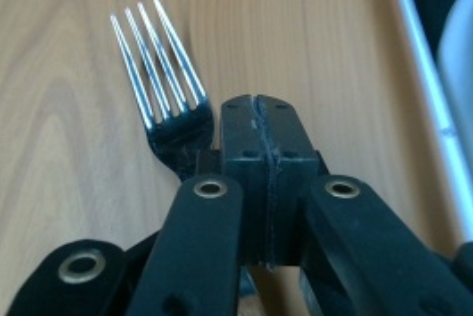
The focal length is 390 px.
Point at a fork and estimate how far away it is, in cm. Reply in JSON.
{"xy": [179, 122], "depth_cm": 12.8}
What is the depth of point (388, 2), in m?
0.139
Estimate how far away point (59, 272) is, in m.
0.060
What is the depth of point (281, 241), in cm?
8.8
